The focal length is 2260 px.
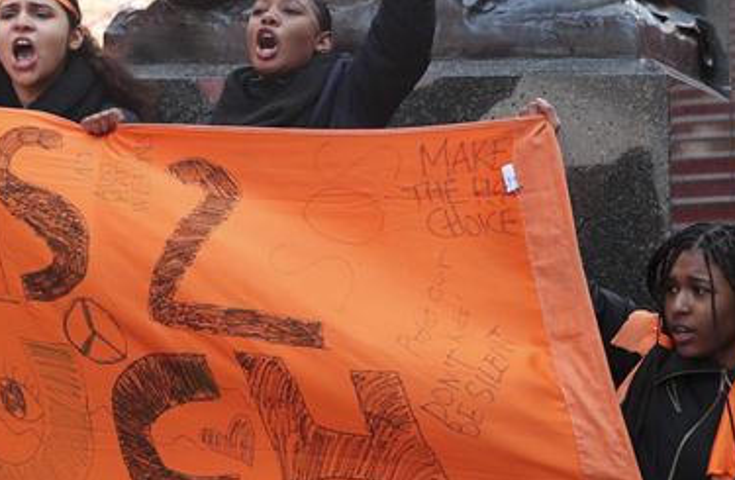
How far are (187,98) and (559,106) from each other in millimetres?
1171

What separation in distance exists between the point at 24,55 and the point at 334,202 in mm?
944

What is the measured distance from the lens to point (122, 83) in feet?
18.5

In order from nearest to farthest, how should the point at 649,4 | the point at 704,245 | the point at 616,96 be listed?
the point at 704,245 < the point at 616,96 < the point at 649,4

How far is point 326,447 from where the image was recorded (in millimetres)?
4952

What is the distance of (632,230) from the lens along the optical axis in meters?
6.21

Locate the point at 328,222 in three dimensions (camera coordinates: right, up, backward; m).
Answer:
(-0.09, 0.04, -5.13)

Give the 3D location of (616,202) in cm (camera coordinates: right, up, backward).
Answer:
(67, 10, -622)

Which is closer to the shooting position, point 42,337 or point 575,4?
point 42,337

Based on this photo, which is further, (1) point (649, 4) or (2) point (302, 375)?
(1) point (649, 4)

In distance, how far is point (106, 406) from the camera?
511cm

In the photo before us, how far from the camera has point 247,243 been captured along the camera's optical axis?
5120mm

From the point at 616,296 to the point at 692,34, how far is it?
2.05m

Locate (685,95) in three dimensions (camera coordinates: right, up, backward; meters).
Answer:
(0.92, 0.42, -6.68)

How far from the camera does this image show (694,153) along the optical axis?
6.88m

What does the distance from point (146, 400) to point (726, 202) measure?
9.60 ft

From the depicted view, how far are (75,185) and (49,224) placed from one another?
12cm

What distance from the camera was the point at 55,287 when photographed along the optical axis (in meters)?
5.19

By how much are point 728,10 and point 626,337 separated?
341cm

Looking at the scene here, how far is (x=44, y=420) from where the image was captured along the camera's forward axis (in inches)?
203

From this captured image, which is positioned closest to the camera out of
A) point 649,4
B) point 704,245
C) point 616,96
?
point 704,245

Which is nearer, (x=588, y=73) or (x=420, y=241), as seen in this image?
(x=420, y=241)

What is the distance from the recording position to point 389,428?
4.90m
